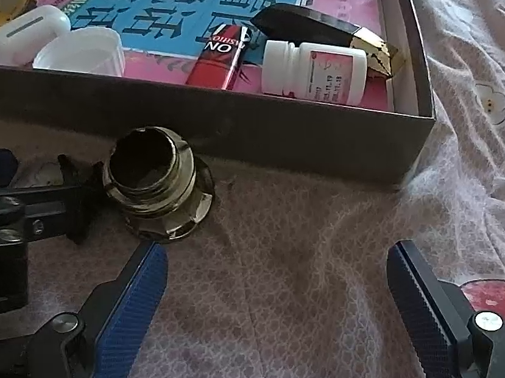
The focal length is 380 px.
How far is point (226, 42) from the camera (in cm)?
19.7
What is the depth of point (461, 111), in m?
0.198
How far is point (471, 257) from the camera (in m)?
0.137
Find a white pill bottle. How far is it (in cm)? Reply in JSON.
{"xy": [315, 72], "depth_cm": 16.5}
